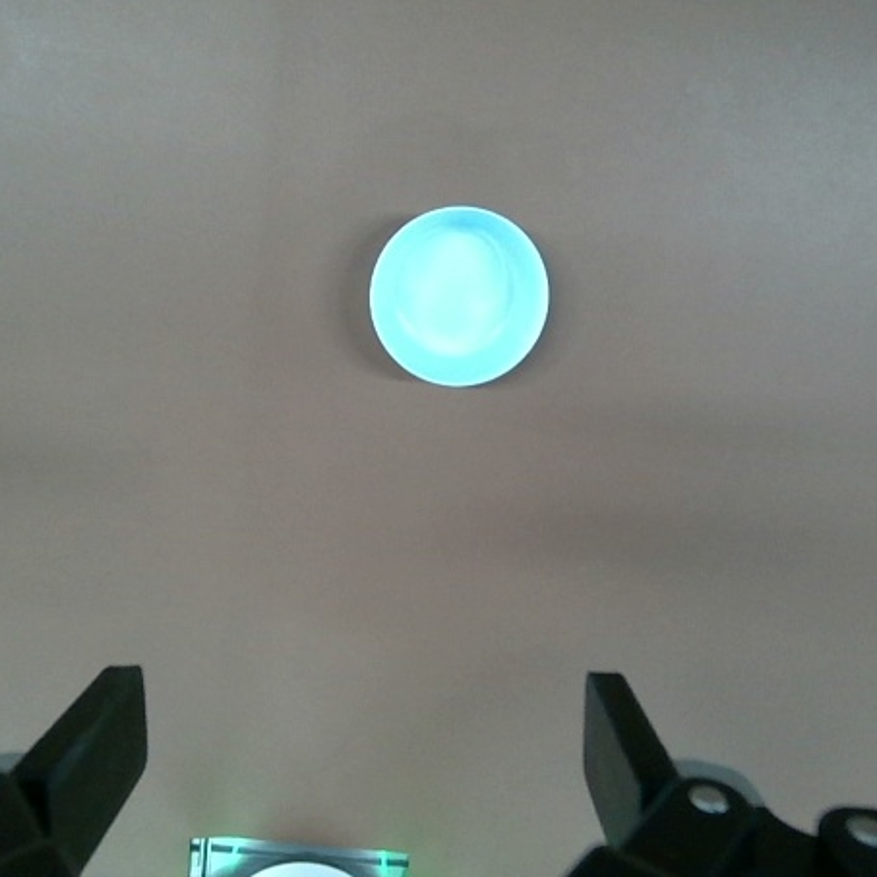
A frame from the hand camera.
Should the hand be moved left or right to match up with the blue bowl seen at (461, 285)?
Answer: right
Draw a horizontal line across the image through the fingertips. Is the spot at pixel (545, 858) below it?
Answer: yes
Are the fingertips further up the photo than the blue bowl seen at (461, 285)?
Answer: no
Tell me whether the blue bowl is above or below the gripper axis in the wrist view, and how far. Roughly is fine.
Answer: up 11 centimetres
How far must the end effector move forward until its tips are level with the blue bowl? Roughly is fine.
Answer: 38 centimetres
